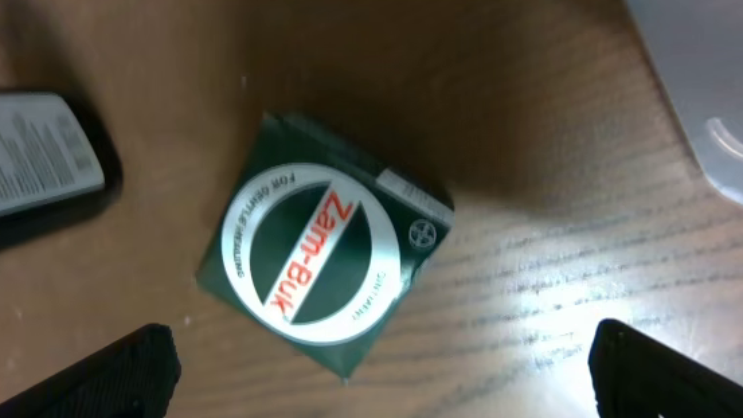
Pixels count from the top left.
which way do i move the gripper sideways to get away from the dark green Zam-Buk box at pixel (332, 231)?
right

Which way, left or right, should the white printed label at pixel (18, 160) be dragged across the image to reach the dark green Zam-Buk box at pixel (332, 231)?
right

With the white printed label as the reference, is the dark green Zam-Buk box at pixel (332, 231) down or up on screen?
down

Moving 0.02 m along the pointing direction, do the gripper's fingertips undershoot the dark green Zam-Buk box at pixel (332, 231)?
yep

